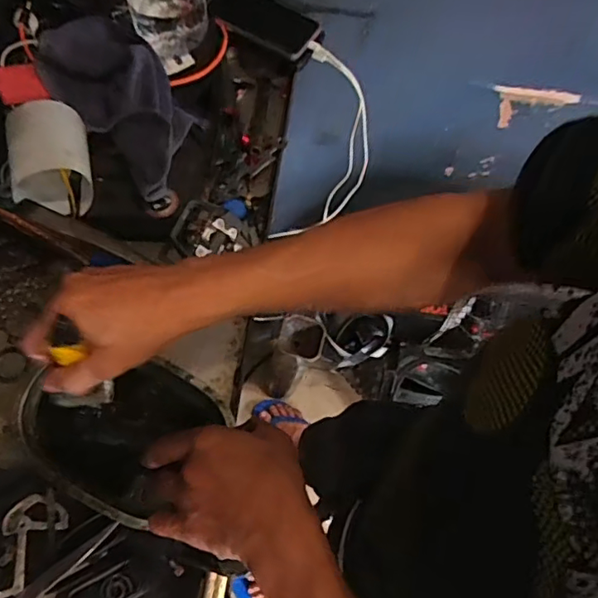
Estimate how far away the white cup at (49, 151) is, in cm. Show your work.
Opposite edges: (49, 99), (49, 211)
Physical size: about 12.0 cm
Apparent size = 211 - 99 = 112 px
Focal length: about 550 px
Depth = focal length * physical size / apparent size = 550 * 12.0 / 112 = 58.9 cm
